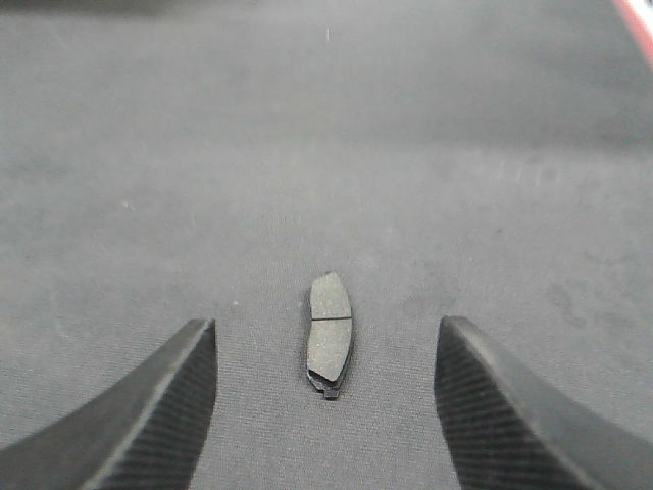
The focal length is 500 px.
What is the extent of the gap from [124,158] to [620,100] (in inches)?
23.56

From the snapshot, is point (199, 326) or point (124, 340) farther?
point (124, 340)

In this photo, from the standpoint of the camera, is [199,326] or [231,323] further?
[231,323]

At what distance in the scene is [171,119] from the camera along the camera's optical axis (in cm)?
61.5

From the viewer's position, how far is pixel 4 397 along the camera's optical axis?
0.371m

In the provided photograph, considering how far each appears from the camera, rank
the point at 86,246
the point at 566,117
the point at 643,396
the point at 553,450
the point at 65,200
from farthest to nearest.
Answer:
the point at 566,117 → the point at 65,200 → the point at 86,246 → the point at 643,396 → the point at 553,450

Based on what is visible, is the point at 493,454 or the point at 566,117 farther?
the point at 566,117

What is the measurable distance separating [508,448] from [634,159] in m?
0.564

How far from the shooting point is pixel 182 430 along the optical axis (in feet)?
0.317

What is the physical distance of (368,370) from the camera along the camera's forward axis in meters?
0.379

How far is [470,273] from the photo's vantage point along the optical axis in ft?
1.446

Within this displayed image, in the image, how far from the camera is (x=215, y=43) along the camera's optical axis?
2.477 ft

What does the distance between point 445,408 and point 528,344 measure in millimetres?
305

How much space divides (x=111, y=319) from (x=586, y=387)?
0.369 meters

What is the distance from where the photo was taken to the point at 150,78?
0.688 metres

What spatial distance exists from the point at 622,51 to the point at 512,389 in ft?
2.585

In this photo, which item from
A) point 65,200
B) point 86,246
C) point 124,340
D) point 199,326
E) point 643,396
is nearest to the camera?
point 199,326

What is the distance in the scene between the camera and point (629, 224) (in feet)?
1.565

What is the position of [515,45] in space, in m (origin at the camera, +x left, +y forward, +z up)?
(-0.276, 0.733, 0.266)

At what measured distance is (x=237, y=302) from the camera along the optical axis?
0.424m

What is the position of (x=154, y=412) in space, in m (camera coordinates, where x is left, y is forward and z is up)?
(0.028, 0.083, -0.030)

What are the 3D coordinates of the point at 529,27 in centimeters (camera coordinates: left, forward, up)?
(-31.0, 77.0, 30.7)

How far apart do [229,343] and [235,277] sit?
66 millimetres
